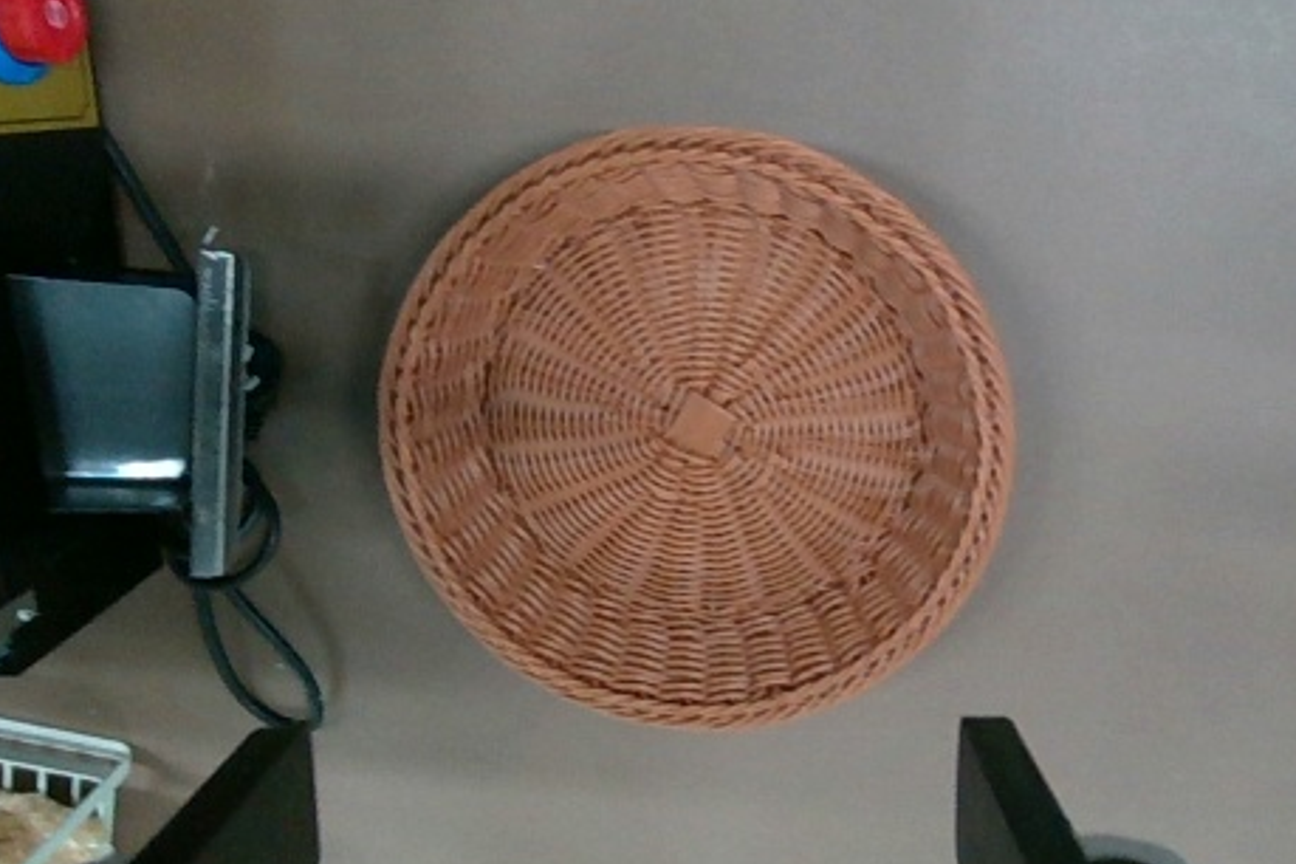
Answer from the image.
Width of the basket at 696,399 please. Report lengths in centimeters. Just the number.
28.9
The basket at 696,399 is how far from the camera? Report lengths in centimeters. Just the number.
53.7
